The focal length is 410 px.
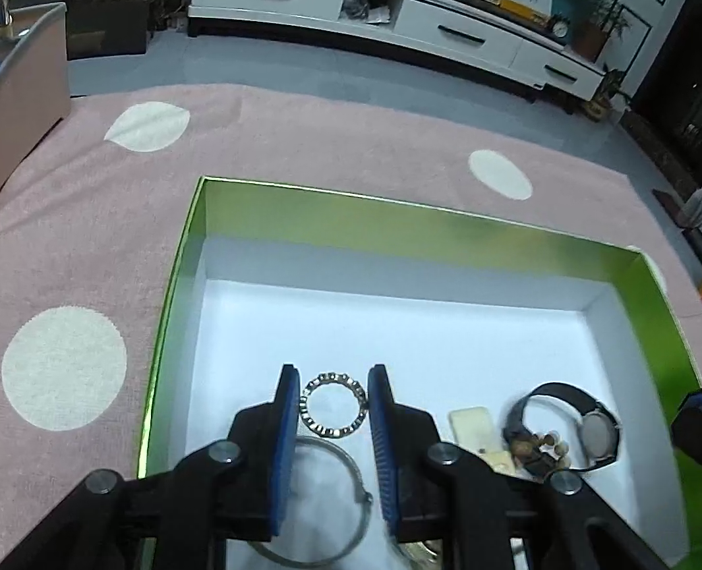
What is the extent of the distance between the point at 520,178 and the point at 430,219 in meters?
0.24

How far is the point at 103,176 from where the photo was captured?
23.5cm

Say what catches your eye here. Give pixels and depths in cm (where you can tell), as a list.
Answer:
- black watch [589, 426]: 20.2 cm
- wooden bead bracelet [543, 445]
- beaded ring bracelet [333, 406]
- cream strap watch [477, 435]: 14.2 cm
- green box [174, 310]: 12.9 cm
- thin silver bangle [325, 505]

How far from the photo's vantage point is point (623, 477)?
0.657 feet

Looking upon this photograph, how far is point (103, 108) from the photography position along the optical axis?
27.6 cm

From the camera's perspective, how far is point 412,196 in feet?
1.00

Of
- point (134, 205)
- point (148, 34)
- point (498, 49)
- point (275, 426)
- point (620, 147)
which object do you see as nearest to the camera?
point (275, 426)

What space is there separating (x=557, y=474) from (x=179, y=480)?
0.245 feet

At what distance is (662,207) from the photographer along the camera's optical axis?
1.62 meters

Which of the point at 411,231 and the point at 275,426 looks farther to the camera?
the point at 411,231

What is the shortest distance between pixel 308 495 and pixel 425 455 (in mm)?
107

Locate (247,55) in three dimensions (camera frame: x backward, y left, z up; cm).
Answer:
(-132.3, 38.5, 87.1)

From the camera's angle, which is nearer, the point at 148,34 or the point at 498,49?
the point at 148,34

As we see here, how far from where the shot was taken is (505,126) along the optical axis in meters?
1.50

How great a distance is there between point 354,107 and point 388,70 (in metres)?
1.38

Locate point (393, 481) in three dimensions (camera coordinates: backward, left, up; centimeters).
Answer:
(-7.2, -0.9, -3.8)

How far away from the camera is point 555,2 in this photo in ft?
5.07

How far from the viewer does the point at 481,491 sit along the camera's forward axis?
0.217 ft
